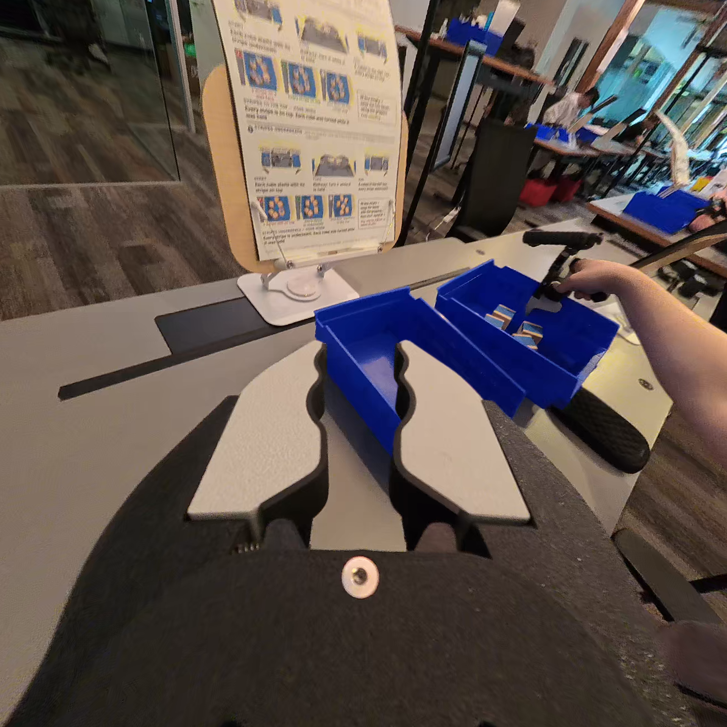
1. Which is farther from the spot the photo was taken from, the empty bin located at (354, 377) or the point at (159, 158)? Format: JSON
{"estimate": "point at (159, 158)"}
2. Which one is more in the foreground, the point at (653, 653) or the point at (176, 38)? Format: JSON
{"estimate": "point at (653, 653)"}
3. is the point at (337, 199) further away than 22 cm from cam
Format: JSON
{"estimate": true}
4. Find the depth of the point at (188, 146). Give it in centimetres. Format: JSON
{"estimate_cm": 288.1}
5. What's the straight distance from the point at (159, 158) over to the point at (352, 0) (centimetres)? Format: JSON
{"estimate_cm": 302.8}
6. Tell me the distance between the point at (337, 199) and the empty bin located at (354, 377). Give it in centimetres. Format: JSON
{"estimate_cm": 29.0}
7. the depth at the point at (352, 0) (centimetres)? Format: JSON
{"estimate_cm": 42.2}
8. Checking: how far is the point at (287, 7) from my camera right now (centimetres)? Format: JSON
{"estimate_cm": 37.0}
